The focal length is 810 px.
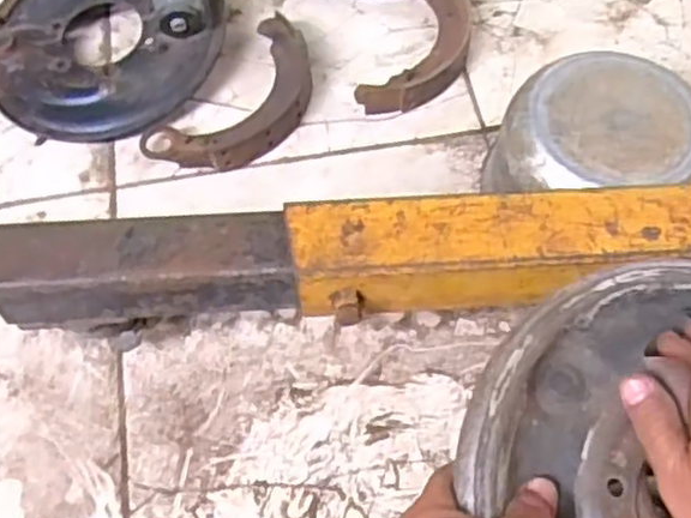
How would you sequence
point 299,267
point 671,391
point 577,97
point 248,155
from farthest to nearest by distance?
point 248,155 > point 577,97 > point 299,267 > point 671,391

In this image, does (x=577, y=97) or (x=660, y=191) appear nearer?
(x=660, y=191)

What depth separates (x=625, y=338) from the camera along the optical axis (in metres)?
0.44

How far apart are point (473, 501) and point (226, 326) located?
44.7 centimetres

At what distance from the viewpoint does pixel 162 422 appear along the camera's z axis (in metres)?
0.74

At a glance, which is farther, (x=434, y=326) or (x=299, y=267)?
(x=434, y=326)

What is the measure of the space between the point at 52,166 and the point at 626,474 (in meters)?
0.70

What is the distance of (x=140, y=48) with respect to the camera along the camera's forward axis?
3.015ft

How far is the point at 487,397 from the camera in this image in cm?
39.9

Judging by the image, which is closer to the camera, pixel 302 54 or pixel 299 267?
pixel 299 267

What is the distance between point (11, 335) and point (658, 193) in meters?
0.60

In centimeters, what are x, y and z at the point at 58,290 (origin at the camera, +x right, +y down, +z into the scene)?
(-21.5, 2.4, 64.0)

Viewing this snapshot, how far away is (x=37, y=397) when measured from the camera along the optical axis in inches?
30.18

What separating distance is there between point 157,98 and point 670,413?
2.226ft

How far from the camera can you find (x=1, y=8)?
38.51 inches

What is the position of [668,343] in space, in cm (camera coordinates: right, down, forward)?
(17.7, 4.6, 42.9)

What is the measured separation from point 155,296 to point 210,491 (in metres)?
0.18

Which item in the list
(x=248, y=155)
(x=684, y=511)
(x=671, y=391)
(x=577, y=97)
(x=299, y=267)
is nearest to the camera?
(x=684, y=511)

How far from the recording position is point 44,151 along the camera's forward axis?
2.956 ft

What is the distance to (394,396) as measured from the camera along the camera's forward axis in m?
0.74

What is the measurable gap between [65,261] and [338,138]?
1.148 feet

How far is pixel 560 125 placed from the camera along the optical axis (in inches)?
28.94

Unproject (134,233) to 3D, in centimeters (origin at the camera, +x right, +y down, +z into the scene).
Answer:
(-16.3, -2.0, 65.5)
